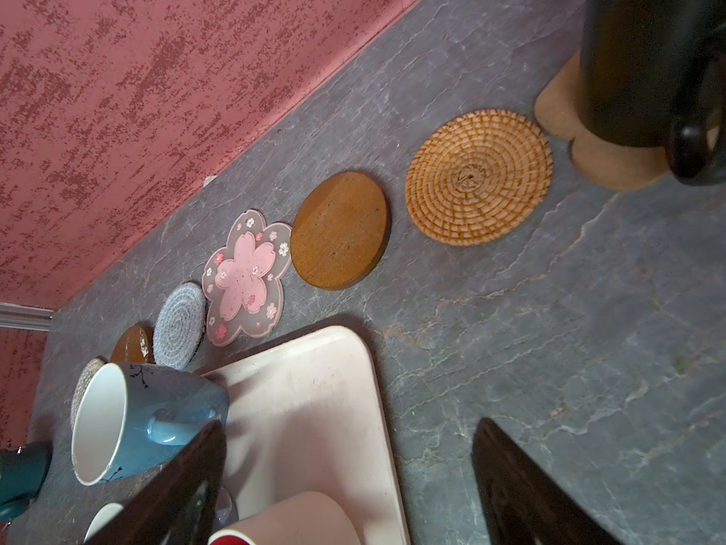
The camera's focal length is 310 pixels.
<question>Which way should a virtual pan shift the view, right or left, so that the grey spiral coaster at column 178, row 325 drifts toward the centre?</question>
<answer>Left.</answer>
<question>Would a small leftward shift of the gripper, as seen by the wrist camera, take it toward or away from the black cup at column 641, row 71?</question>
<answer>Away from.</answer>
